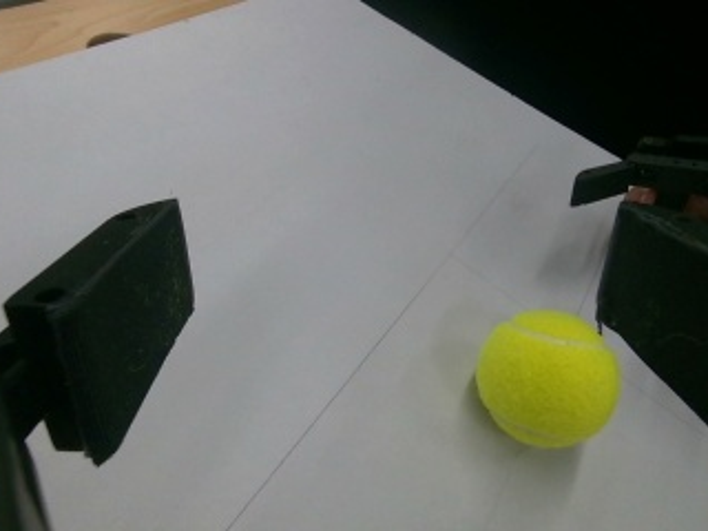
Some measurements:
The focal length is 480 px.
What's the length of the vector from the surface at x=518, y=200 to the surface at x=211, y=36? 29.2 centimeters
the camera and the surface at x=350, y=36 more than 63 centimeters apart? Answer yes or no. no
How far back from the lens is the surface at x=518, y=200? 38.7 centimeters
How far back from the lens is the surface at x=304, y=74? 41.2 centimeters
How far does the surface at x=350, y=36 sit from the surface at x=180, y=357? 37.8 centimeters
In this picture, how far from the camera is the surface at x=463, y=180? 38.2 centimeters
